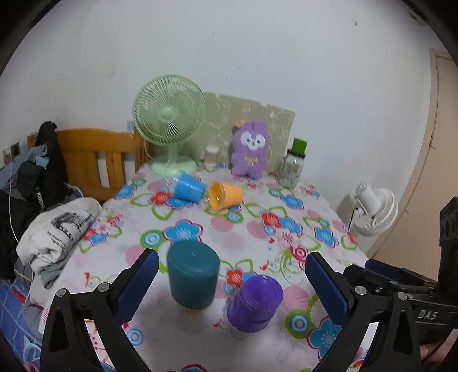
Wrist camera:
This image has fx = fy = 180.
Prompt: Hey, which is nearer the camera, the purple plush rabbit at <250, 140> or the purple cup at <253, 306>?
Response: The purple cup

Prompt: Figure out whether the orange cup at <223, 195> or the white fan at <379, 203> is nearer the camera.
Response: The orange cup

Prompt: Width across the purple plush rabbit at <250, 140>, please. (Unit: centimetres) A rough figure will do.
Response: 12 cm

